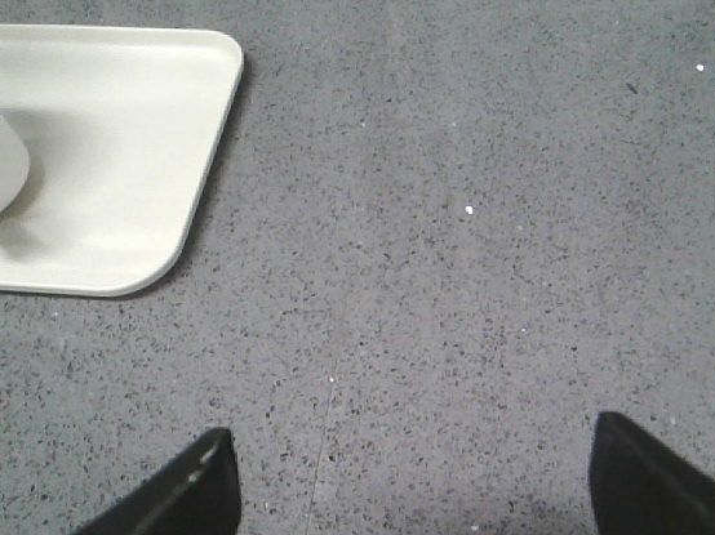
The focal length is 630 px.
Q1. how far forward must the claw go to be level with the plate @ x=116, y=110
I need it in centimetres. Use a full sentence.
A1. The fingertips would draw level with the plate @ x=116, y=110 after a forward move of 34.7 centimetres.

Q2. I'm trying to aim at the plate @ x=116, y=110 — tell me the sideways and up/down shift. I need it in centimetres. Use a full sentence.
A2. Relative to where the gripper currently aims, the plate @ x=116, y=110 lies 19.7 centimetres left and 3.8 centimetres up.

